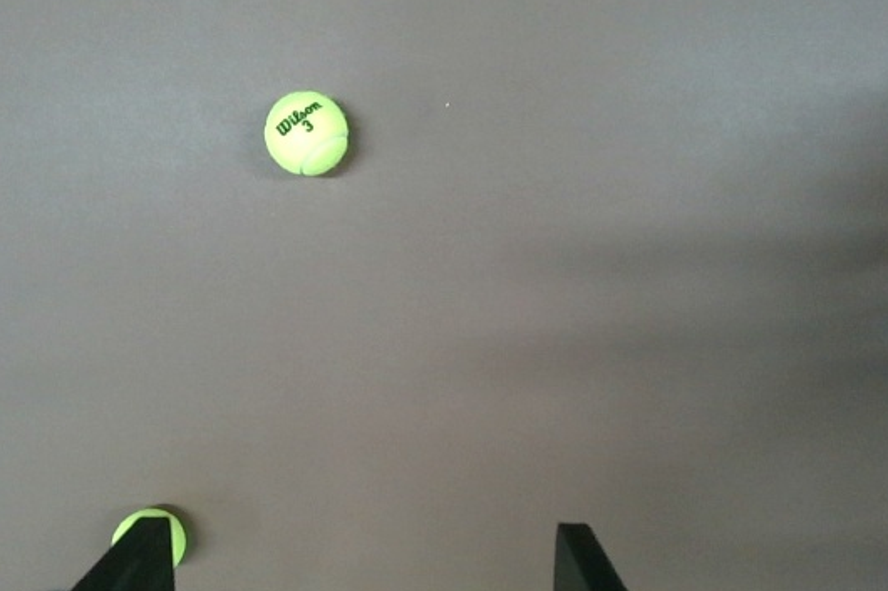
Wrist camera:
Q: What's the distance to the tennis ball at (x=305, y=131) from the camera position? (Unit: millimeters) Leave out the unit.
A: 517
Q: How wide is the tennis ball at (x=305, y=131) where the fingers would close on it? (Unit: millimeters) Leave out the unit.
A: 66
